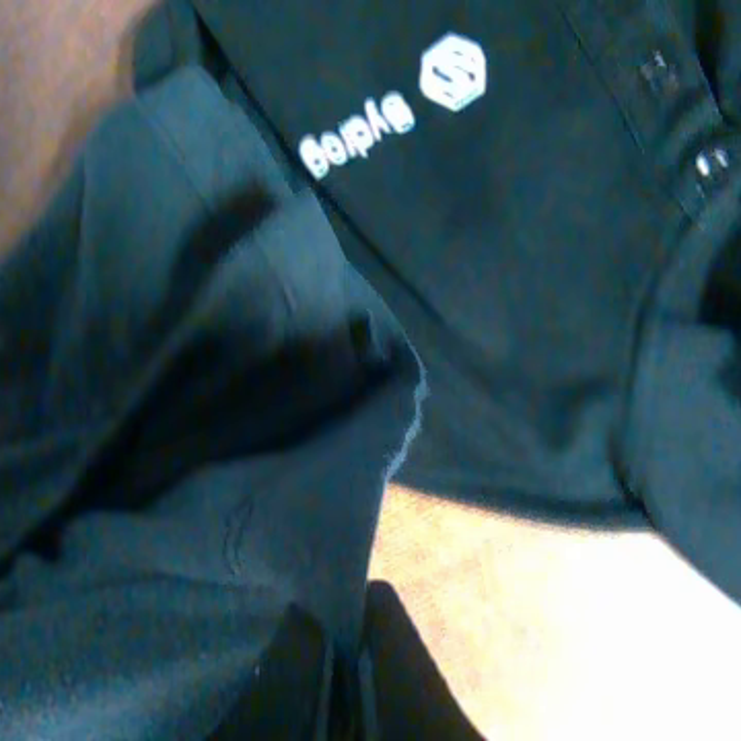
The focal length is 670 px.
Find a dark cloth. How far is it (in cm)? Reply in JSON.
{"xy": [676, 245], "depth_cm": 23.7}
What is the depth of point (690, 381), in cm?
23.6
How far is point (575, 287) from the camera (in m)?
0.244
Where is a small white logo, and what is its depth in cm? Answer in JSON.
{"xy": [453, 75], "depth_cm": 24.5}
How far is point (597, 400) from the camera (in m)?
0.244
